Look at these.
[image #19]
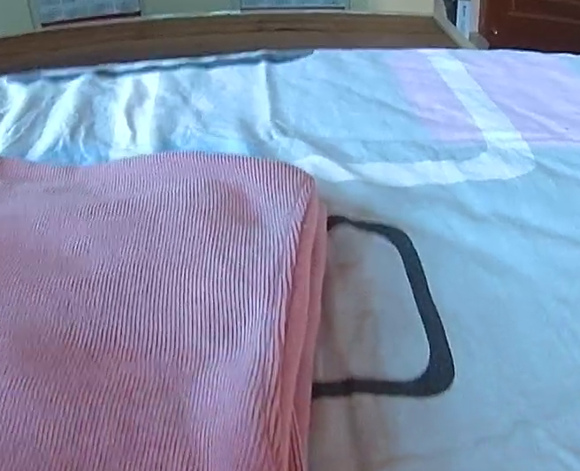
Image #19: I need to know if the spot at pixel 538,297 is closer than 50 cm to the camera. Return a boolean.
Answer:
True
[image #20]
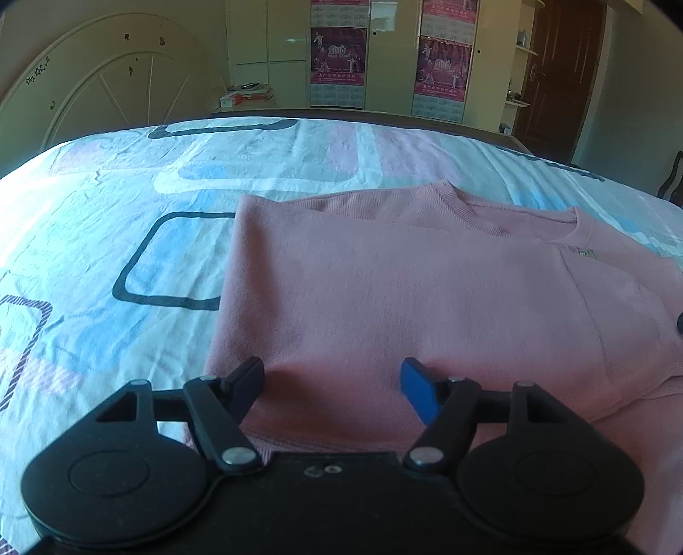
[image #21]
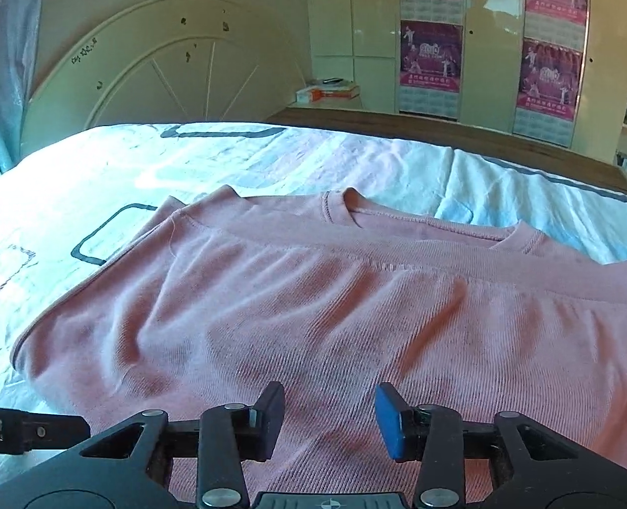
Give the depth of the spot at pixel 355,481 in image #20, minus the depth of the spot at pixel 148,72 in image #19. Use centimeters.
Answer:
-43.4
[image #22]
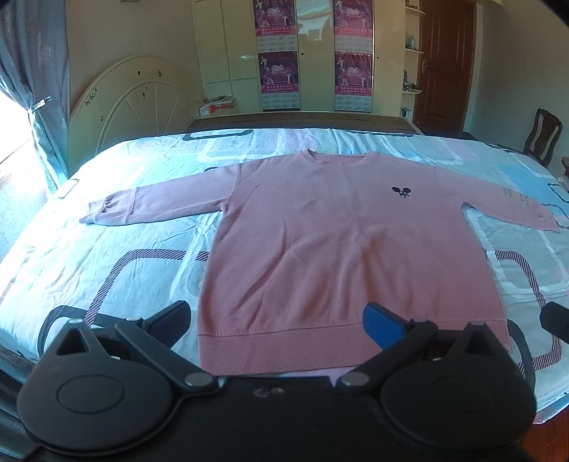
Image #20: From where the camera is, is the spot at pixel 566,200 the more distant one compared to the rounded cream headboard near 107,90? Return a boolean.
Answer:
False
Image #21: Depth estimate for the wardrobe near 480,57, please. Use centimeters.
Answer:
187.4
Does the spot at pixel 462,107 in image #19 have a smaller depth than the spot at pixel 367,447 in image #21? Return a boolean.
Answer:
False
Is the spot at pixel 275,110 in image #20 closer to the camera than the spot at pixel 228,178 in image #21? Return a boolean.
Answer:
False
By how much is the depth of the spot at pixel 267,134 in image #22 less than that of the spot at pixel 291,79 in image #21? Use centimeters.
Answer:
131.3
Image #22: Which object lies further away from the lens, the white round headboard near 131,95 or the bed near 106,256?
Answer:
white round headboard
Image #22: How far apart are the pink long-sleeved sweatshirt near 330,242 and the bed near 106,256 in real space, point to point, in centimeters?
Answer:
43.0
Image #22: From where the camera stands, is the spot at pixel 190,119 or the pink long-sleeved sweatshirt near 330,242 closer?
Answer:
pink long-sleeved sweatshirt near 330,242
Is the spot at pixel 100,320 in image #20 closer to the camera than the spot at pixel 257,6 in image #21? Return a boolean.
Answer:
True
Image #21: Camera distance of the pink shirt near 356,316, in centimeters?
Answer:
22.1
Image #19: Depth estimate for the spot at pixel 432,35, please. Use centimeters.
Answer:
174.0
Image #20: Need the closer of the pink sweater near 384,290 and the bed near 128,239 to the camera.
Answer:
pink sweater
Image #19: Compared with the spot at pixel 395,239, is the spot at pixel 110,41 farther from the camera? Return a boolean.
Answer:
True
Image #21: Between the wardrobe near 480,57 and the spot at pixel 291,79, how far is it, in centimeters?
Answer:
116.3
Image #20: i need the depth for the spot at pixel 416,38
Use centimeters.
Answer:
163.7
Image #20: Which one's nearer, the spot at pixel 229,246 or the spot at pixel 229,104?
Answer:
spot at pixel 229,246
